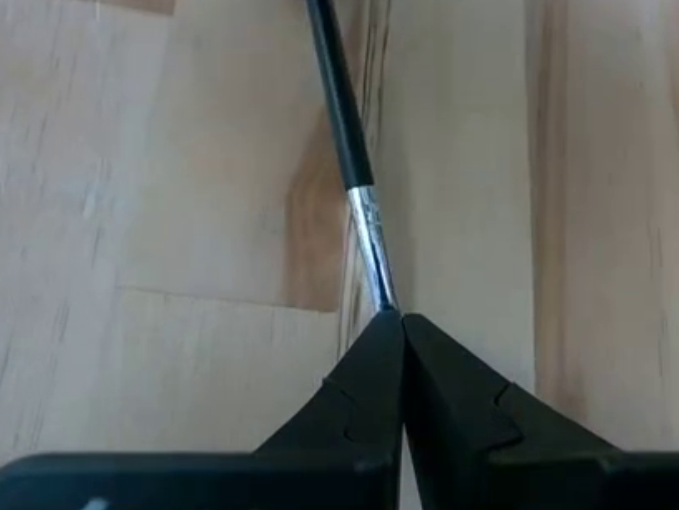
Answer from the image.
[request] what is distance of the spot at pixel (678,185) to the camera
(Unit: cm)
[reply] Looks like 12.9 cm.
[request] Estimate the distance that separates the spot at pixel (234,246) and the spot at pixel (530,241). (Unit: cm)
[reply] 6.3 cm
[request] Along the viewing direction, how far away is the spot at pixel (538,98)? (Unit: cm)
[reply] About 12.7 cm from the camera.
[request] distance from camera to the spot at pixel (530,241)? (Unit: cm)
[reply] Close to 11.7 cm.
